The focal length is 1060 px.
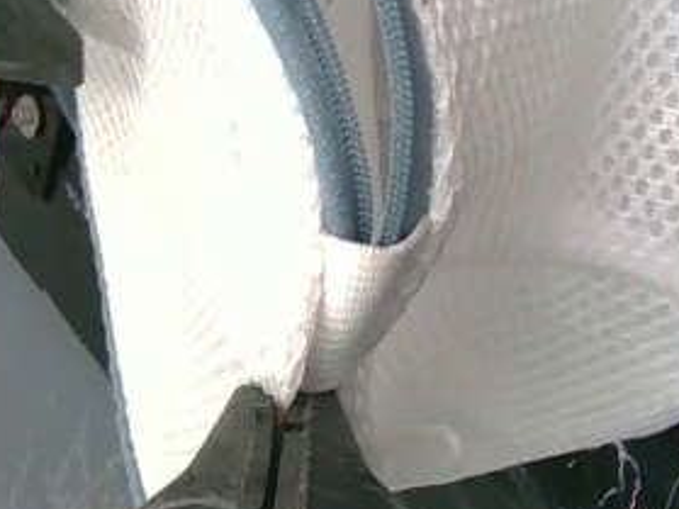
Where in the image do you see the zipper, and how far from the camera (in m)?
(358, 30), 0.138 m

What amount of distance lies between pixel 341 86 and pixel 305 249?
0.021 m

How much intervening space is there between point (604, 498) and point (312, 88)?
176mm

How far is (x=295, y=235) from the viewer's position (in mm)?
133

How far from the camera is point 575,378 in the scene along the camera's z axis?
0.641ft

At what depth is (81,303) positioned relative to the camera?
46.6 centimetres

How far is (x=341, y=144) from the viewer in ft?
0.434

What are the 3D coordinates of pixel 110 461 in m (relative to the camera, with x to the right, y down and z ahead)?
(-0.101, 0.091, 0.463)

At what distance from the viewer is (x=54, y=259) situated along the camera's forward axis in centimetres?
48.0

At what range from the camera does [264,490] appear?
0.328ft

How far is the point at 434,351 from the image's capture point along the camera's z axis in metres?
0.182

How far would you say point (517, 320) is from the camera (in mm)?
186

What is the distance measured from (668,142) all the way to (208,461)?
0.109 metres

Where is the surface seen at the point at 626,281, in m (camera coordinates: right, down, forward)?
(0.052, 0.005, 0.189)

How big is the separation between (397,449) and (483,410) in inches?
0.67
